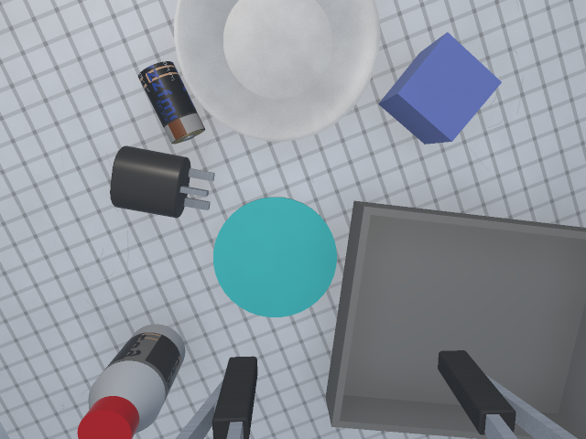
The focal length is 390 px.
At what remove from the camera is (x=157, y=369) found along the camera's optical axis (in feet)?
0.85

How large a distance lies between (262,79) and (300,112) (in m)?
0.04

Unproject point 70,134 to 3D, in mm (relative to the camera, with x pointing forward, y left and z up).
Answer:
(285, 164, 62)

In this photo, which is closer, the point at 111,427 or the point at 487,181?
the point at 111,427

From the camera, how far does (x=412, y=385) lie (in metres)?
0.32

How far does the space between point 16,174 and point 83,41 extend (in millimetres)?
110

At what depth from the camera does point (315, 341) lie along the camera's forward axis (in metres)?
0.32

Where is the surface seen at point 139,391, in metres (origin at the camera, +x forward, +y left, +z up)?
(0.237, 0.094, -0.106)

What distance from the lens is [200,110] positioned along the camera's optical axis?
0.29 meters

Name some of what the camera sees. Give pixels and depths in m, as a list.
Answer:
- plate (277, 61): 0.279 m
- bottle (134, 385): 0.238 m
- plug (156, 182): 0.259 m
- battery (171, 101): 0.260 m
- coaster (275, 257): 0.301 m
- cube (439, 91): 0.245 m

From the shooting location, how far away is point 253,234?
298 millimetres

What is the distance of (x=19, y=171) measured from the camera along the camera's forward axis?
288mm

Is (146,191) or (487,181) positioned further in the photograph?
(487,181)

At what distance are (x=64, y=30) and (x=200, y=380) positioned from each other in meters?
0.28

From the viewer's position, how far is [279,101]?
282 mm

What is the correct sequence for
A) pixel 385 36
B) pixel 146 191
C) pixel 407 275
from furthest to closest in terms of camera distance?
pixel 407 275, pixel 385 36, pixel 146 191

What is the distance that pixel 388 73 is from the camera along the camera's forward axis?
28.7 centimetres

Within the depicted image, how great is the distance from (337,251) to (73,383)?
0.24 m
